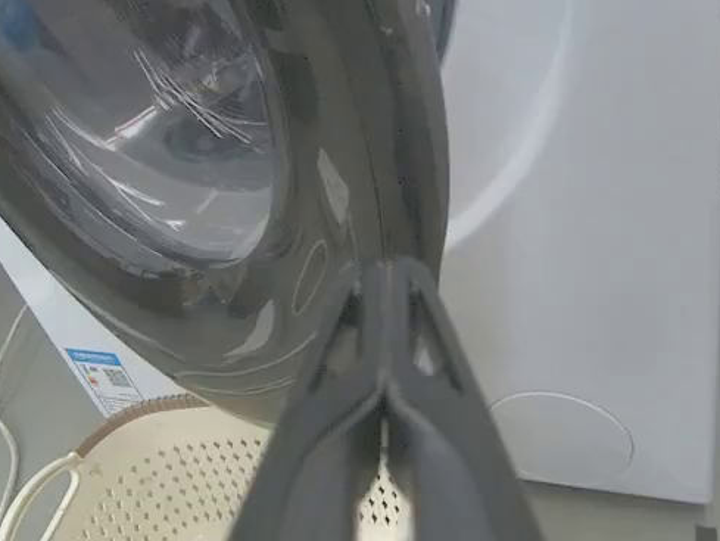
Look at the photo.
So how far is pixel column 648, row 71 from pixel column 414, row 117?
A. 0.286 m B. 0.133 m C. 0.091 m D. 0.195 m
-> D
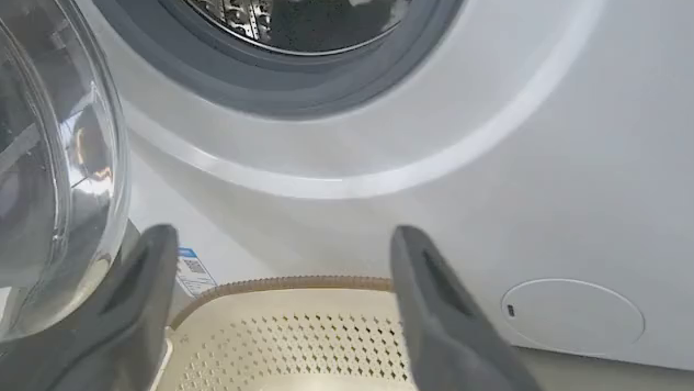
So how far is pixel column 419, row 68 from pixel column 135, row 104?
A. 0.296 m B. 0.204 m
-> A
